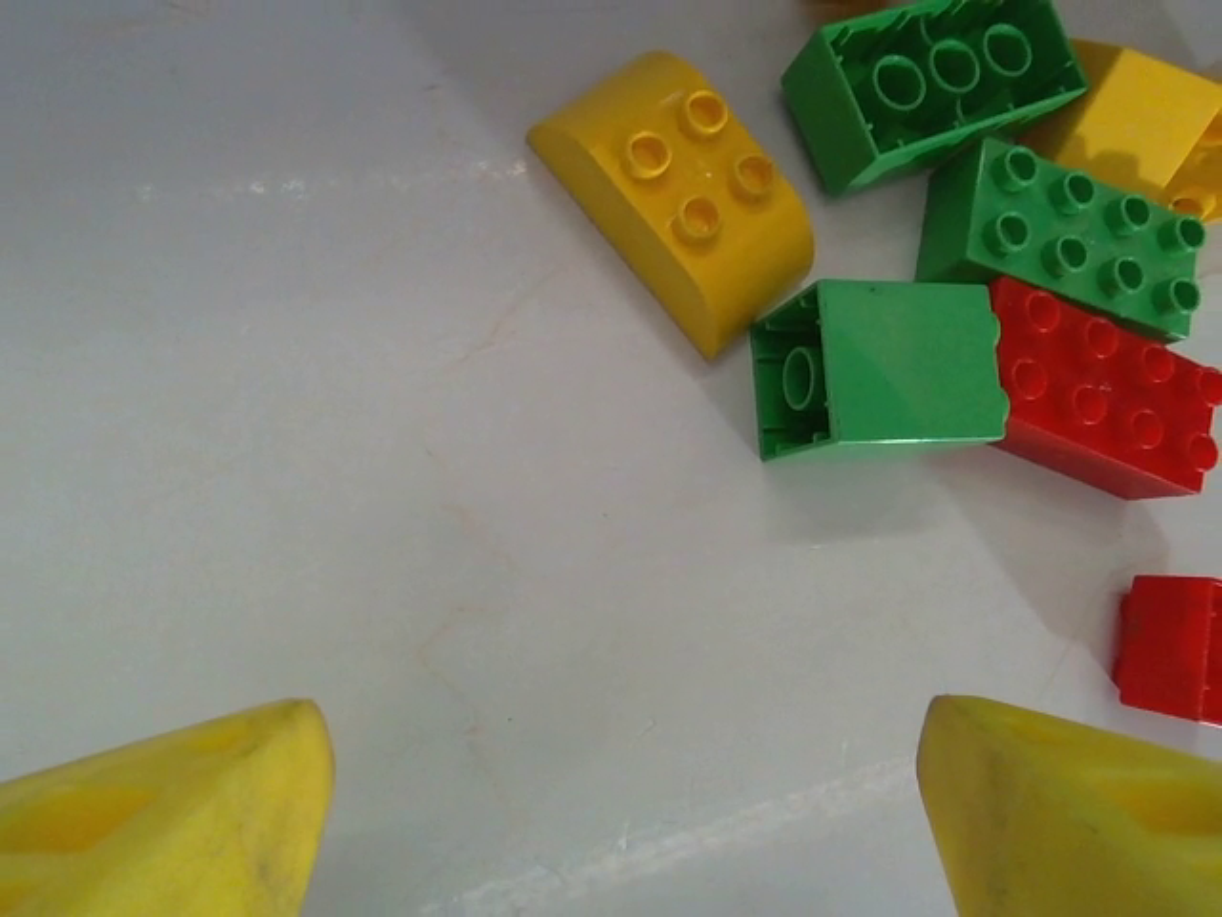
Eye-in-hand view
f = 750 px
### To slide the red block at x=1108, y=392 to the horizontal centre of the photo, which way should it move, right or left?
left

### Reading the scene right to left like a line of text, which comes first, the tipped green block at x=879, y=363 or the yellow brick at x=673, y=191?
the tipped green block

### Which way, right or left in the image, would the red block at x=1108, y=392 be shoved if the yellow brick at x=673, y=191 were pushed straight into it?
right

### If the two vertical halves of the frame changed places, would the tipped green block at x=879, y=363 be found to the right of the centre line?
no

